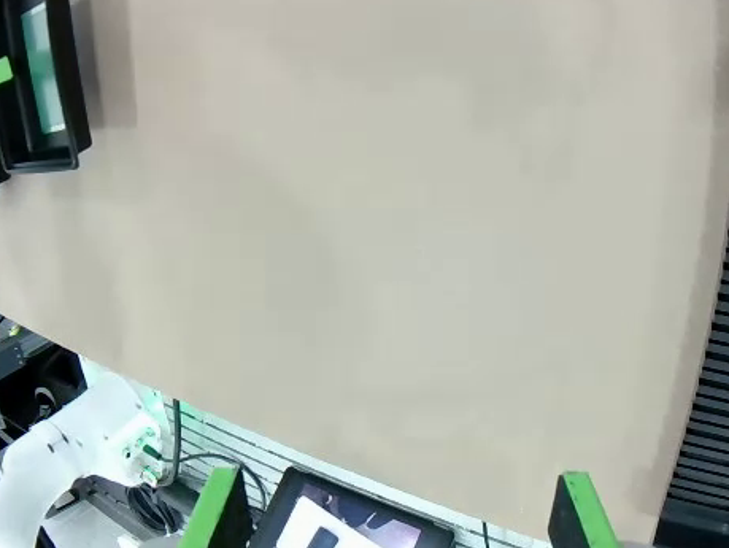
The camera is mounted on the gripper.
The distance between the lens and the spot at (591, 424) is 32.0 centimetres.
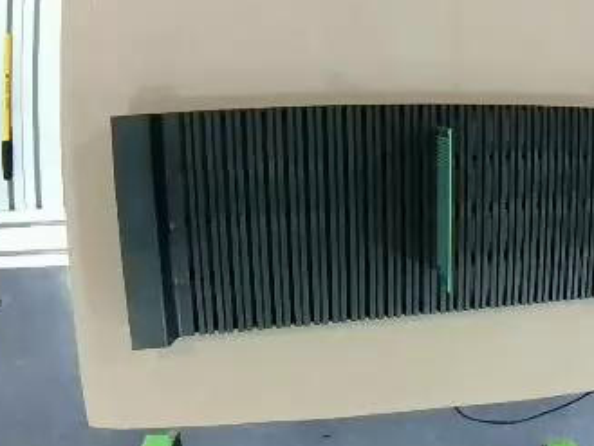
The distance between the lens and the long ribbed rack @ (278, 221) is 51.0 centimetres.
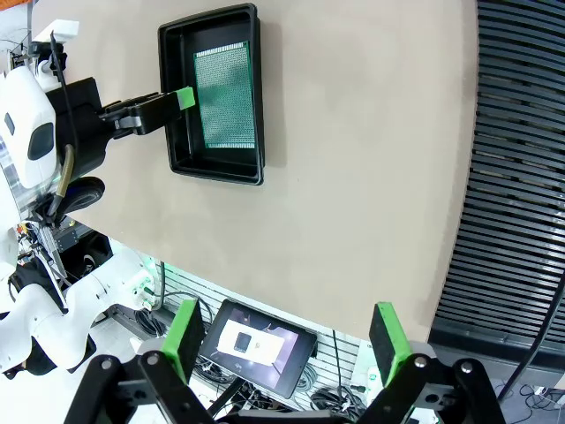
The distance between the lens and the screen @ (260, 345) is 65.3 centimetres.
